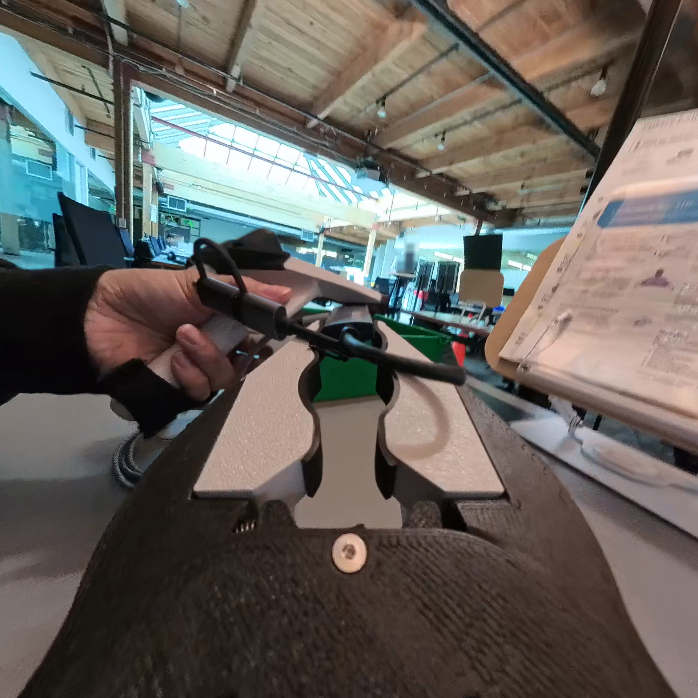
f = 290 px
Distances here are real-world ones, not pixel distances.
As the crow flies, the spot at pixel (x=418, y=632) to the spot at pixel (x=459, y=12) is four hundred twenty-five centimetres.
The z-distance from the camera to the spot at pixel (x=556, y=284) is forty centimetres.
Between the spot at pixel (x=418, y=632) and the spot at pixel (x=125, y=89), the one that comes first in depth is the spot at pixel (x=418, y=632).
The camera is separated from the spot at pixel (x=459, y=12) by two hundred seventy-one centimetres.
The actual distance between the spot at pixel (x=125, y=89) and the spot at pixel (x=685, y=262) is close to five hundred sixty-three centimetres.
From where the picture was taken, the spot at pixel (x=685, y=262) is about thirty-one centimetres away.
